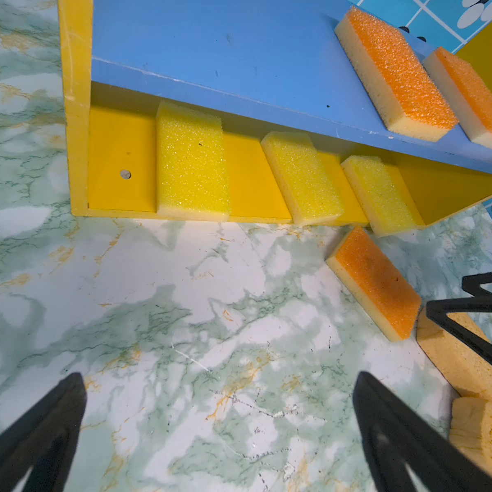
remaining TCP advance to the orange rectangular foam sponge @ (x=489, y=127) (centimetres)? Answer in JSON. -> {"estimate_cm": 23.1}
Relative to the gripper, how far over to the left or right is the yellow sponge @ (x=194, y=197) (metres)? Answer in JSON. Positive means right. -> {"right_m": -0.018}
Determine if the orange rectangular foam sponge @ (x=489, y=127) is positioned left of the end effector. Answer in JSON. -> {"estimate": false}
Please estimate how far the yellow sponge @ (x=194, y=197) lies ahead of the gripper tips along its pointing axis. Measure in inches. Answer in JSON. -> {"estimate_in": 7.1}
